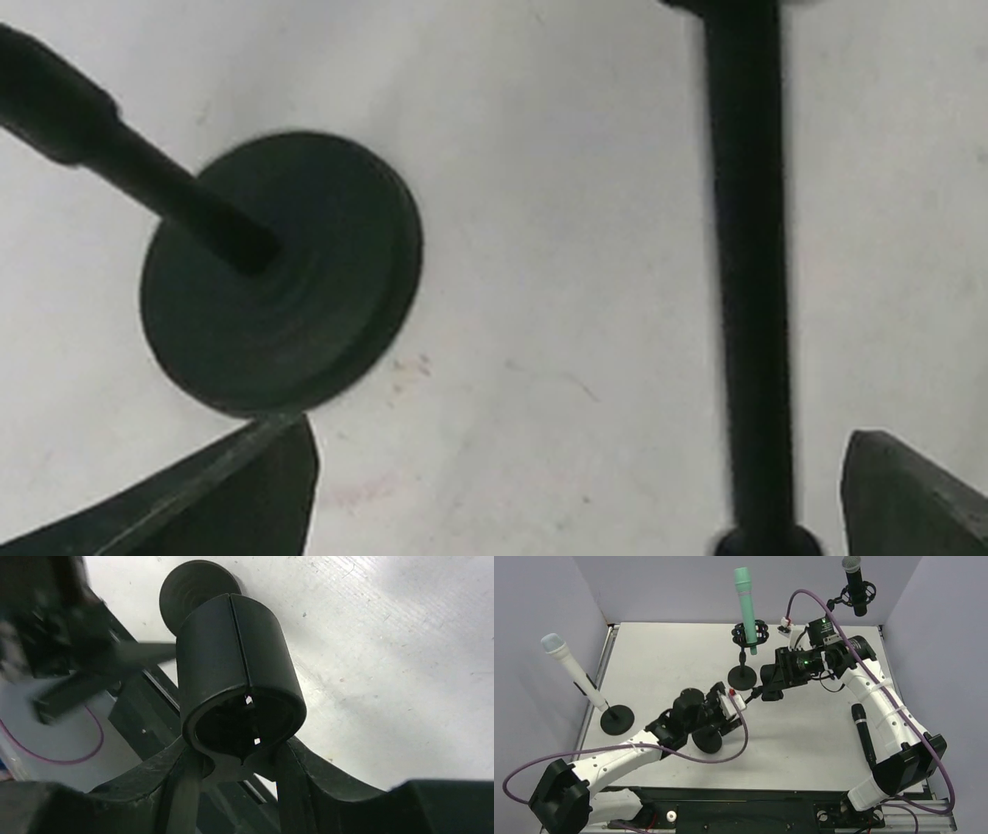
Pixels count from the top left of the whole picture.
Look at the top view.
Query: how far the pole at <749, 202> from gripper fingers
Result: ~4.1cm.
